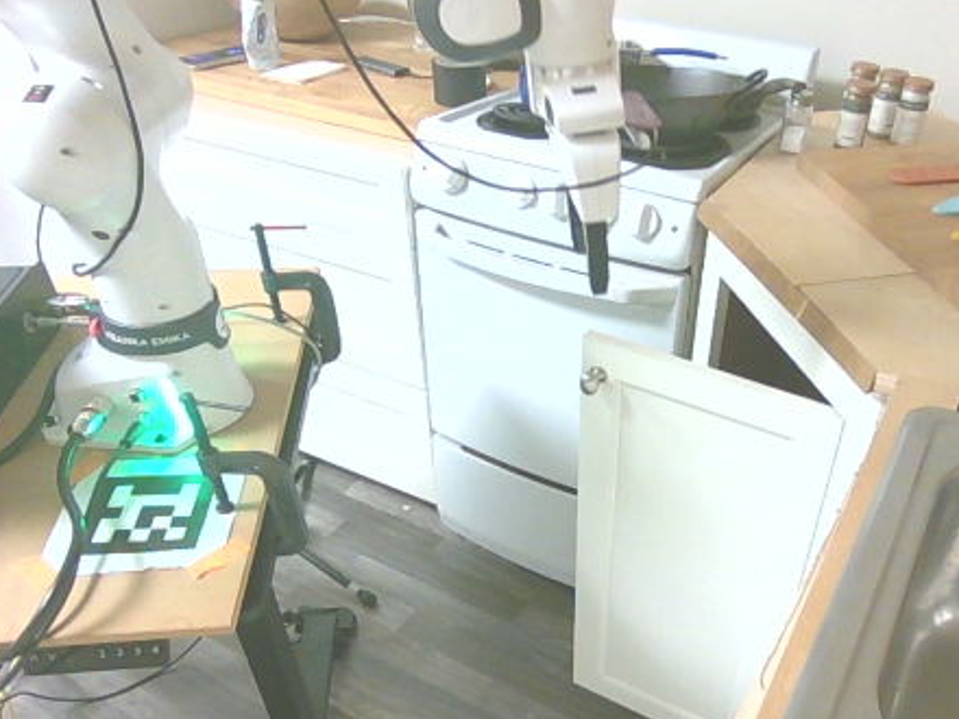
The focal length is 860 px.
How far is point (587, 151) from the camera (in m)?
0.76
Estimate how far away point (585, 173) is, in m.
0.77
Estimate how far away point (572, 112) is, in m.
0.75
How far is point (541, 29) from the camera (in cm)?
74.1
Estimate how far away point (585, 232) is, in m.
0.84
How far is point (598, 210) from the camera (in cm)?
78.6
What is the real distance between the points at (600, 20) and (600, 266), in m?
0.23
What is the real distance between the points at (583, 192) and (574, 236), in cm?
17.5
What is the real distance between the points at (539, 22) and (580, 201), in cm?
15.2
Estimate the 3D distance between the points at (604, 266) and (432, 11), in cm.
28.2
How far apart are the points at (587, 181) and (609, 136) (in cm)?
4.4
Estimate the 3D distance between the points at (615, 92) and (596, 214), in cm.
10.7
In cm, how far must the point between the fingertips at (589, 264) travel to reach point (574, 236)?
4.4
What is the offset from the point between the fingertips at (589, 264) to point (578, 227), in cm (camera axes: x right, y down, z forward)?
-1.2, -4.4, 1.5
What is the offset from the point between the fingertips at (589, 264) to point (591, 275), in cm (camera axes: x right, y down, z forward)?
0.3, 2.0, -4.8
